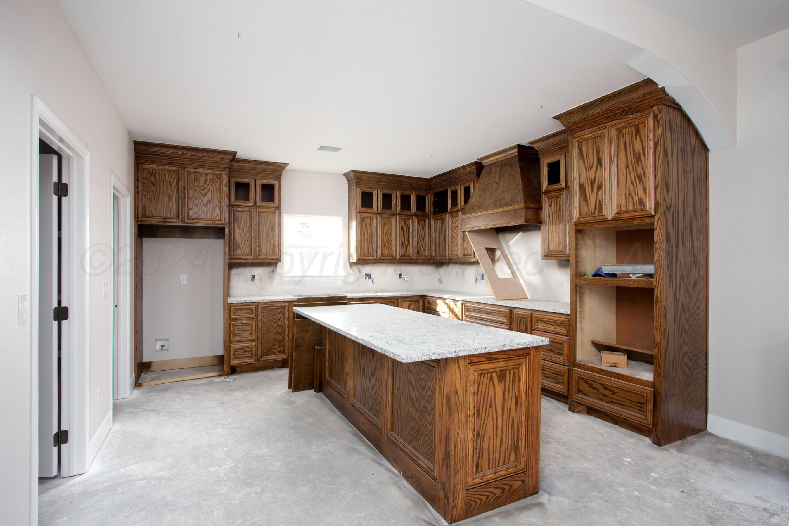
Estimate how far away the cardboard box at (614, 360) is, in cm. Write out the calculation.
Opposite edges: (601, 358), (627, 360)
Real size ≈ 21.5 cm
Apparent size = √((627 − 601)² + (360 − 358)²) = 26 px
Focal length ≈ 410 px
Depth = focal length × real size / apparent size = 410 × 21.5 / 26 = 339.0 cm
